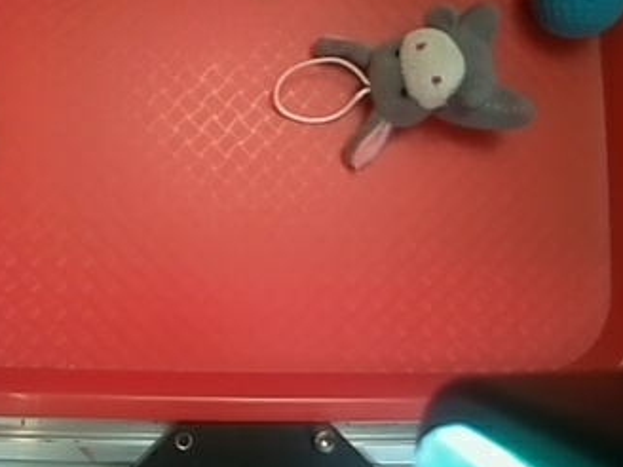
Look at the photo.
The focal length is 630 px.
- Need depth of the red tray at 183,329 from the camera.
(A) 19.2 cm
(B) 28.6 cm
- B
- I want to know how far the gray animal at 432,86 is from the red tray at 183,329.
(A) 31.6 cm
(B) 15.3 cm
(C) 64.9 cm
(D) 7.5 cm
- B
- depth from camera for the spot at pixel 295,25
(A) 30.5 cm
(B) 14.8 cm
- A
- distance camera the gray animal at 432,86
(A) 56.6 cm
(B) 80.7 cm
(C) 27.9 cm
(D) 39.7 cm
- C
- what is distance of the spot at pixel 46,109 to the camera
(A) 39.9 cm
(B) 27.9 cm
(C) 57.0 cm
(D) 19.5 cm
- B
- In three-dimensional space, how far apart are the spot at pixel 46,109 and the spot at pixel 130,6?
(A) 3.8 cm
(B) 2.3 cm
(C) 10.8 cm
(D) 6.4 cm
- D
- Camera distance of the spot at pixel 340,367?
(A) 29.9 cm
(B) 59.3 cm
- A
- Compute the depth of the spot at pixel 561,73 in camera coordinates.
(A) 123.9 cm
(B) 64.1 cm
(C) 33.1 cm
(D) 17.1 cm
- C
